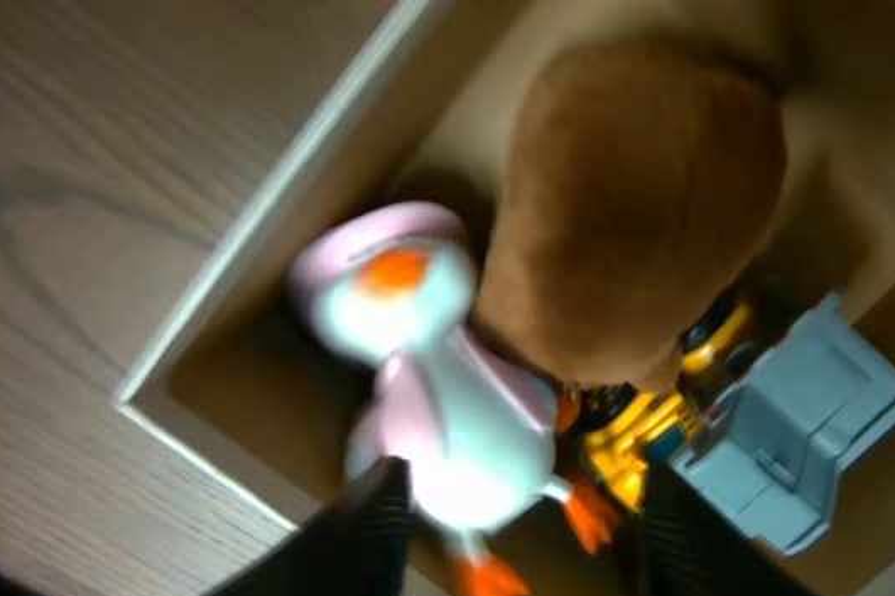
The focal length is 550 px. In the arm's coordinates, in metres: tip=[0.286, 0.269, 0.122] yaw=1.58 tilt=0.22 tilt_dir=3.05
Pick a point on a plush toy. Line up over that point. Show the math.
Plush toy: pixel (461, 414)
Going straight down, the gripper lands at: (514, 369)
Error right in the picture ≈ -0.015 m
Error up in the picture ≈ -0.011 m
Picture right, in the arm's axes = (cos(yaw), sin(yaw)) = (cos(1.58), sin(1.58)) = (-0.009, 1.000)
Picture up, in the arm's axes = (-sin(yaw), cos(yaw)) = (-1.000, -0.009)
Move = error right · picture right + error up · picture up = -0.015 · (-0.009, 1.000) + (-0.011) · (-1.000, -0.009) = (0.011, -0.015) m
Goal = tip + move = (0.286, 0.269) + (0.011, -0.015) = (0.297, 0.254) m
Distance to move = √(0.011² + (-0.015)²) = 0.019 m
Already lined up (within 0.02 m)? 0.019 < 0.02, so yes
